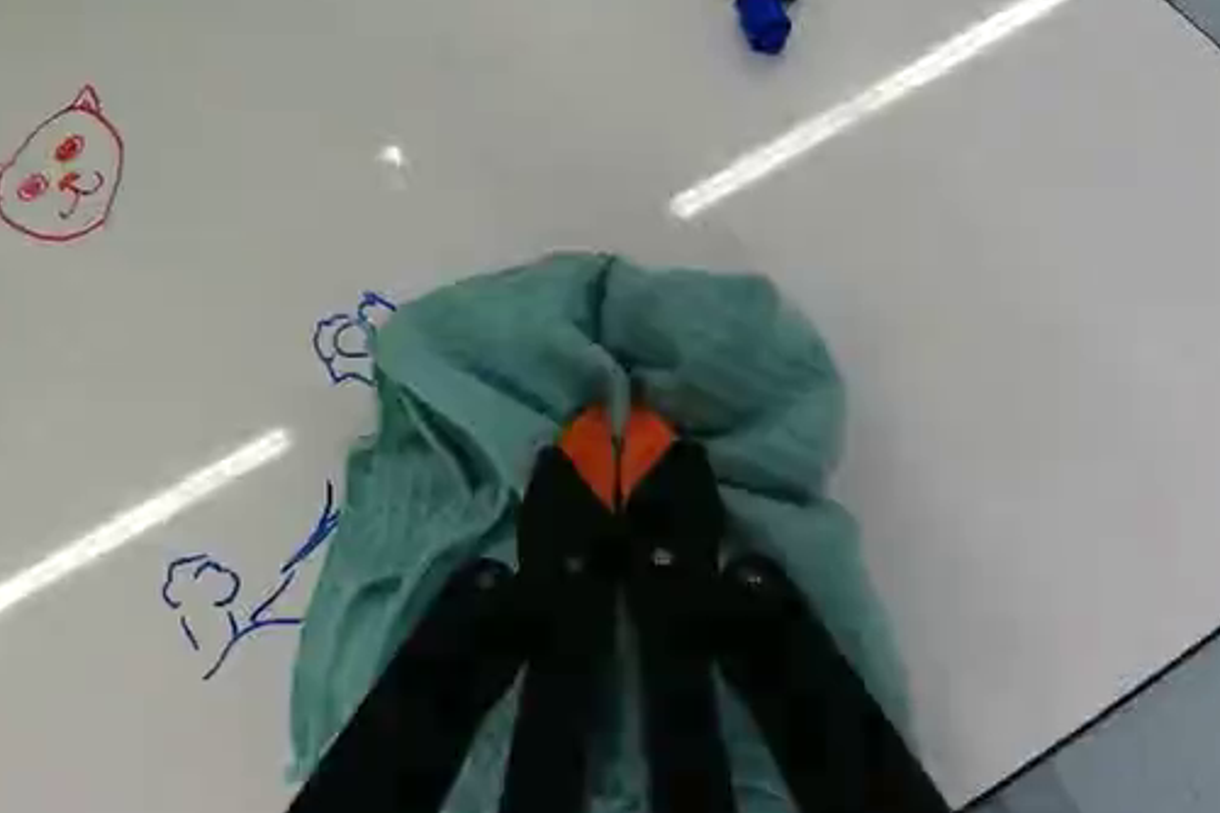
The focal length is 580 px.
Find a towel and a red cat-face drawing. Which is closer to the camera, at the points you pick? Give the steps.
Towel: pixel (753, 363), depth ≈ 17.8 cm
Red cat-face drawing: pixel (59, 176), depth ≈ 29.3 cm
Comparison: 17.8 < 29.3
Answer: towel
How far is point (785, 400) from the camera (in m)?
0.181
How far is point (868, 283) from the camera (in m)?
0.224
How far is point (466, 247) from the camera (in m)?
0.252
